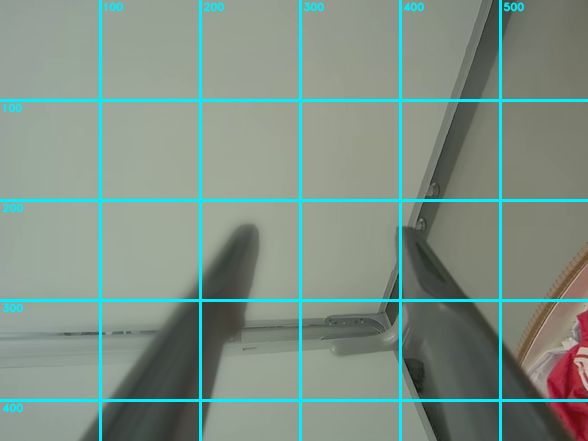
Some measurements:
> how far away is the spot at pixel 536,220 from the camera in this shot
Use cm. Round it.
The estimated depth of the spot at pixel 536,220 from the camera is 50 cm.
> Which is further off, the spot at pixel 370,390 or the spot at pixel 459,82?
Comparing how far the spot at pixel 370,390 and the spot at pixel 459,82 are from the camera, the farther is the spot at pixel 370,390.
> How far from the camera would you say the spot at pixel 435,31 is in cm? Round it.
From where the picture was taken, the spot at pixel 435,31 is about 55 cm away.
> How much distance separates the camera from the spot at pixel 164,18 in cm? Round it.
The spot at pixel 164,18 has a depth from the camera of 50 cm.
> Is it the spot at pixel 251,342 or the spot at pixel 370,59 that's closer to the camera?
Out of the spot at pixel 251,342 and the spot at pixel 370,59, closest to the camera is the spot at pixel 370,59.
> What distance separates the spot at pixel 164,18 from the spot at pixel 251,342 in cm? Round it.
The actual distance between the spot at pixel 164,18 and the spot at pixel 251,342 is close to 69 cm.
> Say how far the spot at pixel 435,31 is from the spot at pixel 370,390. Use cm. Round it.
The spot at pixel 370,390 lies at a distance from the spot at pixel 435,31 of about 70 cm.
